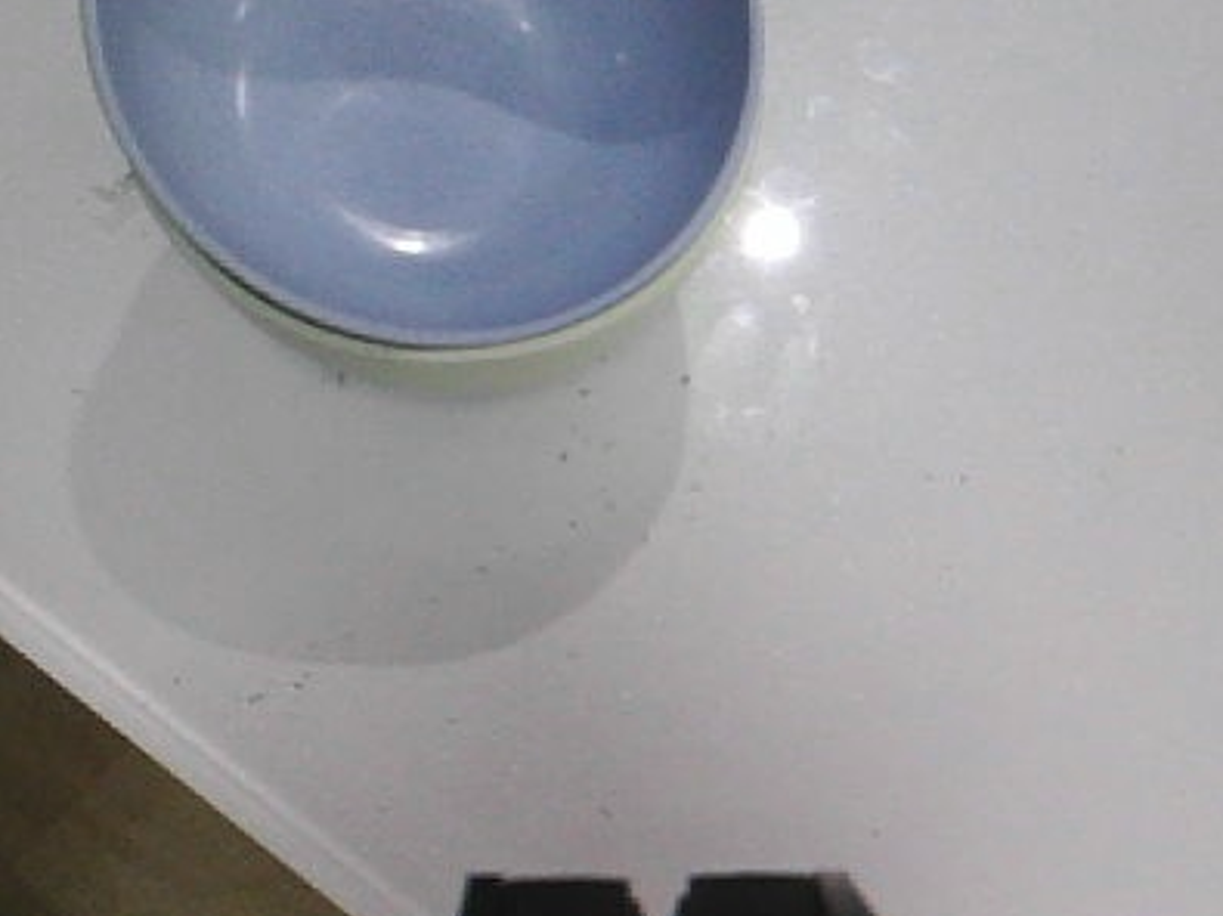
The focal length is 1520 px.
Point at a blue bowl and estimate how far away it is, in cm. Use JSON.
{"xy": [438, 106], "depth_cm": 36.6}
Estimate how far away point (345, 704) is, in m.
0.34
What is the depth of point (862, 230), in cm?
38.6
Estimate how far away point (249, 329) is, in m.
0.36
